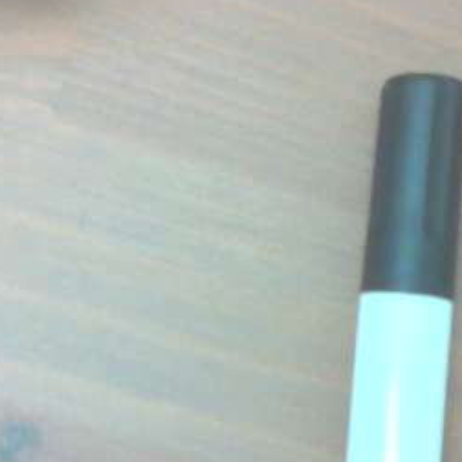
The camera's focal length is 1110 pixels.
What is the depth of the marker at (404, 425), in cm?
18.1
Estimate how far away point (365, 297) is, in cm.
18.7
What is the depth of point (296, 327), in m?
0.194
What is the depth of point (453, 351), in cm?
19.5
